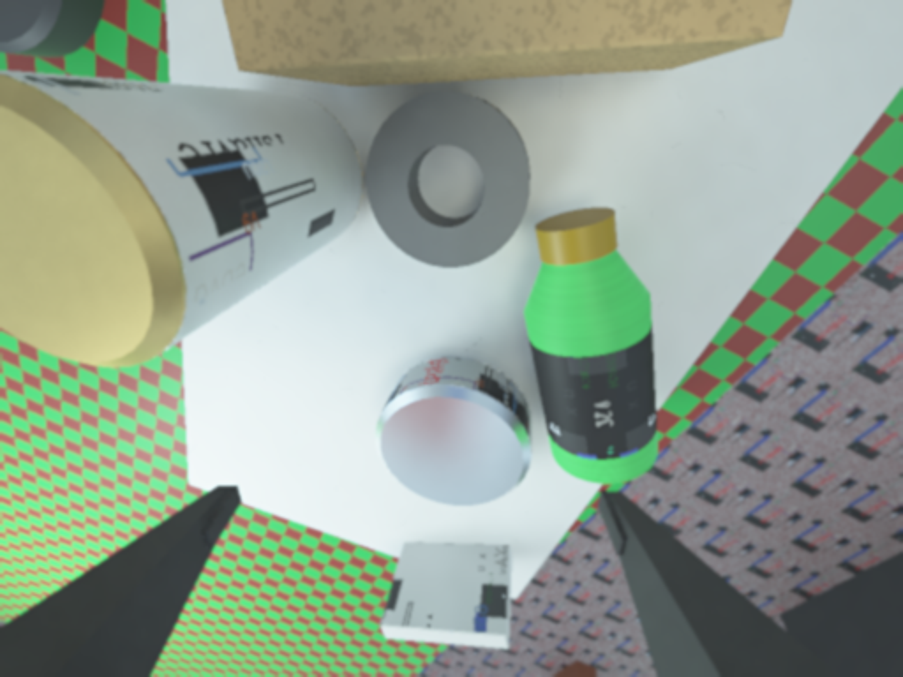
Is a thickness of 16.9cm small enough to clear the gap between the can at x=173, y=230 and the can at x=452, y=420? no
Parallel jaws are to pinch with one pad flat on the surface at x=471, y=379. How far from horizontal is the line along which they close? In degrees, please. 1°
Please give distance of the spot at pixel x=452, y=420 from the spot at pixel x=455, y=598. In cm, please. 14.6cm
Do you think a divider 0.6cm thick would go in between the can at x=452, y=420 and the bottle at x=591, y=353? yes
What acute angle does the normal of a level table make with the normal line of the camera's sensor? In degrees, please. 30°
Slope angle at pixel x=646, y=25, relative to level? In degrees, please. 0°
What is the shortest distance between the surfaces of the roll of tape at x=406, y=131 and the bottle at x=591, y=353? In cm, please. 0.6cm
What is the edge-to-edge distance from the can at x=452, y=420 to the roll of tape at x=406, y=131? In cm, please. 5.6cm
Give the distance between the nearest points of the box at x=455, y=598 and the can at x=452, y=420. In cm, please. 7.8cm
